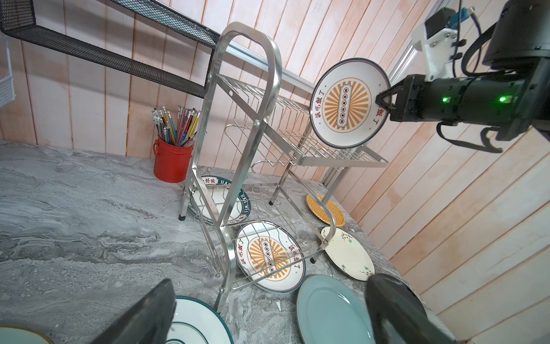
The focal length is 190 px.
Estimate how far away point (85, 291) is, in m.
0.305
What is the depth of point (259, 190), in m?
0.735
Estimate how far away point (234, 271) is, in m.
0.305
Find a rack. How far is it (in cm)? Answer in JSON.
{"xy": [287, 146], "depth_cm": 23.0}
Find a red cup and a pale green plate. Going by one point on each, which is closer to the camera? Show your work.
Red cup: pixel (172, 158), depth ≈ 52.9 cm
Pale green plate: pixel (333, 313), depth ≈ 45.3 cm
Comparison: 45.3 < 52.9
Closer: pale green plate
